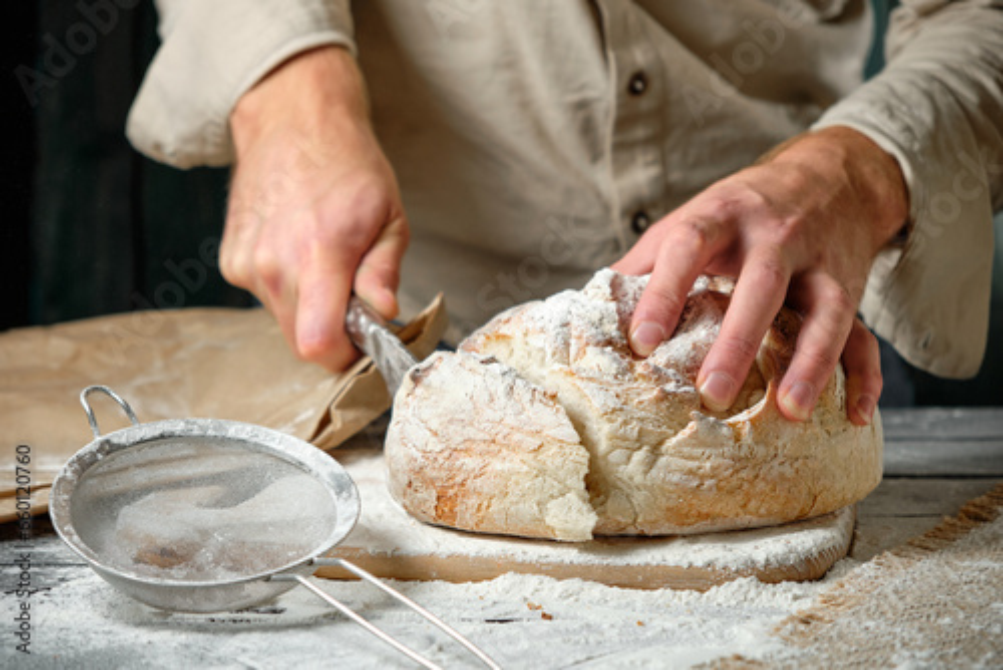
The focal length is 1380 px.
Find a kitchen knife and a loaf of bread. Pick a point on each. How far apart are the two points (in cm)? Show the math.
Kitchen knife: pixel (378, 344), depth ≈ 82.9 cm
Loaf of bread: pixel (614, 430), depth ≈ 68.2 cm
Offset across the image ≈ 13.7 cm
Depth offset = 82.9 - 68.2 = 14.7 cm
Straight-line distance = √(offset across the image² + depth offset²) = √(13.7² + 14.7²) = 20.1 cm
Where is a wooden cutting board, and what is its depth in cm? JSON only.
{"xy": [586, 558], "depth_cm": 68.2}
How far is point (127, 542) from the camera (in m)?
0.654
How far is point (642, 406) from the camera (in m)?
0.682
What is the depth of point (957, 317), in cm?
92.5
